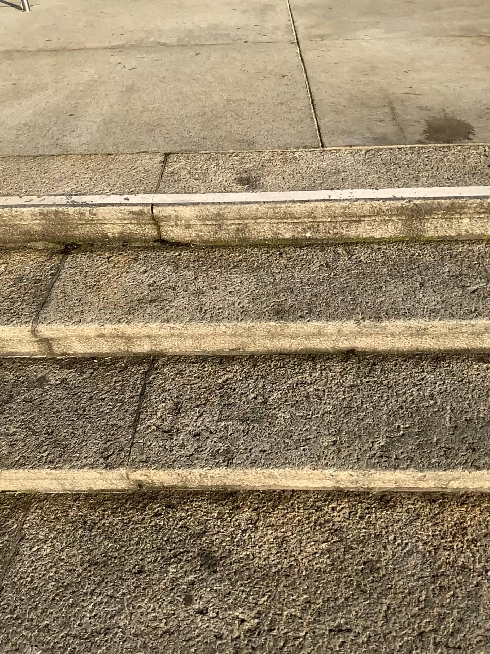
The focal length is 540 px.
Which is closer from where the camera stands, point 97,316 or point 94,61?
point 97,316

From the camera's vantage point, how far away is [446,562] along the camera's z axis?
108 cm

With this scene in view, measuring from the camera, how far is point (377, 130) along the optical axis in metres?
1.78

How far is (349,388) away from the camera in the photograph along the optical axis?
127 centimetres

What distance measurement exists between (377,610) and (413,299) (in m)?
0.69

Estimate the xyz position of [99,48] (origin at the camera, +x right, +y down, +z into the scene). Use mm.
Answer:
(-779, -1464, 2914)

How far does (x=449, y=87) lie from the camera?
2109 mm

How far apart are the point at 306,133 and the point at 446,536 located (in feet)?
4.20

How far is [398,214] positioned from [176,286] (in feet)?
2.04

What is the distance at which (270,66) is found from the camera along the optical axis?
97.7 inches

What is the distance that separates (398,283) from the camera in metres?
1.37

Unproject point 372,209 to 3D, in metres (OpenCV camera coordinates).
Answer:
(0.34, -0.29, 1.43)

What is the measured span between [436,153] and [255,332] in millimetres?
834

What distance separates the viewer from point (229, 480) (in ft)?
3.70

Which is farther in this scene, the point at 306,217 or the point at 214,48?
the point at 214,48

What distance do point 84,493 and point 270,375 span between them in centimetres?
51

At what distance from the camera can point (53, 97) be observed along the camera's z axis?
223 centimetres

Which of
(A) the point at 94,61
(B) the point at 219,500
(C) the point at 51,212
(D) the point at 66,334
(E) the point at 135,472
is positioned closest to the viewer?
(E) the point at 135,472

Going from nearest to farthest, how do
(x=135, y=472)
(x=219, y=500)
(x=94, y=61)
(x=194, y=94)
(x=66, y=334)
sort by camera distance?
(x=135, y=472)
(x=219, y=500)
(x=66, y=334)
(x=194, y=94)
(x=94, y=61)

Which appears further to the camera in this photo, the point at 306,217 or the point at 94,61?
the point at 94,61

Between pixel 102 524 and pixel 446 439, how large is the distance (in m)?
0.76

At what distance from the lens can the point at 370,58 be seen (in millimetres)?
2492

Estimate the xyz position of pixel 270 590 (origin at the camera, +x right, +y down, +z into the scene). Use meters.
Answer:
(0.05, 0.53, 1.05)
